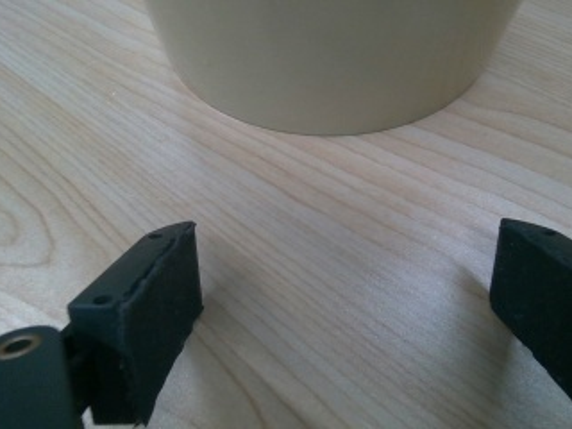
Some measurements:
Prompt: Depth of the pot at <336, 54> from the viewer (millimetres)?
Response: 100 mm

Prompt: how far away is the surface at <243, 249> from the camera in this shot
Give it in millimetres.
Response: 111 mm

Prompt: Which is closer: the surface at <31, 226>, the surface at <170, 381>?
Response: the surface at <170, 381>

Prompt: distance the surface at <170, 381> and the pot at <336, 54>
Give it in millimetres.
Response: 92 mm

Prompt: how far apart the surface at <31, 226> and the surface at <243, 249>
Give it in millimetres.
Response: 64 mm

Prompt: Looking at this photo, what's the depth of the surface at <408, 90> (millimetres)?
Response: 114 mm

